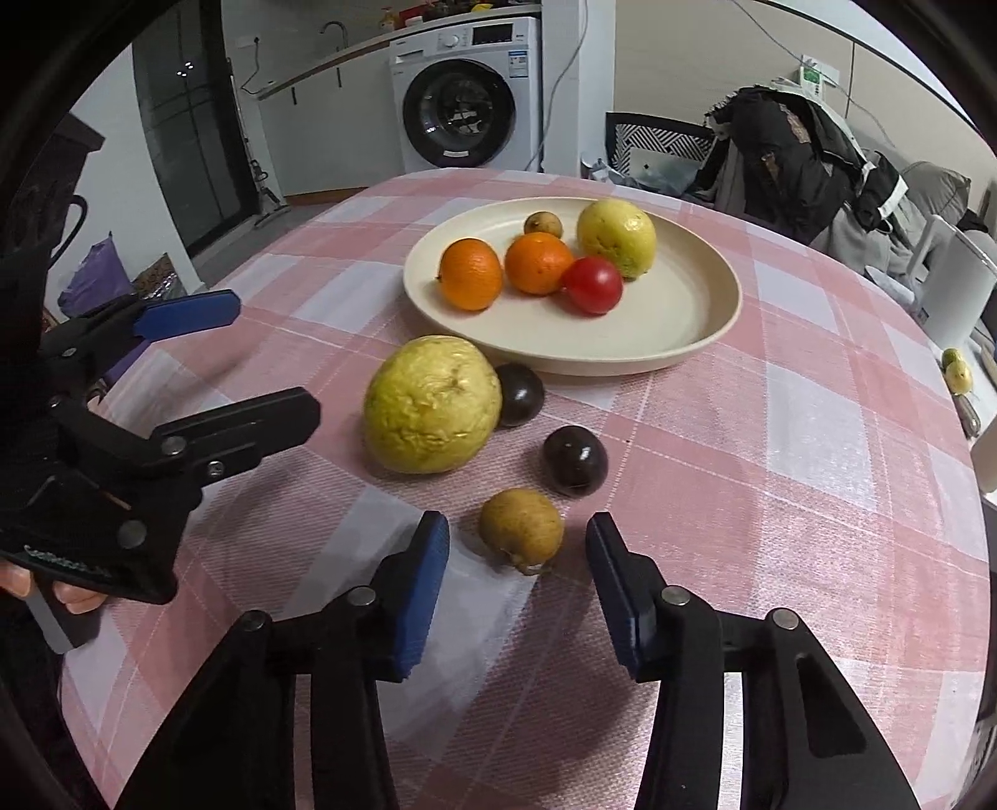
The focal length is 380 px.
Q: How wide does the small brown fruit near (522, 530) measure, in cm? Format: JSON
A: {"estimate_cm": 3}
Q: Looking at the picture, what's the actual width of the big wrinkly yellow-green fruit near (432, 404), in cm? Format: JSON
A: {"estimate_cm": 5}
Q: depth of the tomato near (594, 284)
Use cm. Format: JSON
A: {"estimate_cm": 18}
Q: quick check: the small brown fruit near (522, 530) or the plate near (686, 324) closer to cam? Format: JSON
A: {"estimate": "small brown fruit"}
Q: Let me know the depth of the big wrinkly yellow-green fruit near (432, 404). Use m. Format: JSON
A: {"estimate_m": 0.11}
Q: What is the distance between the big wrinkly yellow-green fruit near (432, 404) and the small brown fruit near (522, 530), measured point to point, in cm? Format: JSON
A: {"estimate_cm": 5}
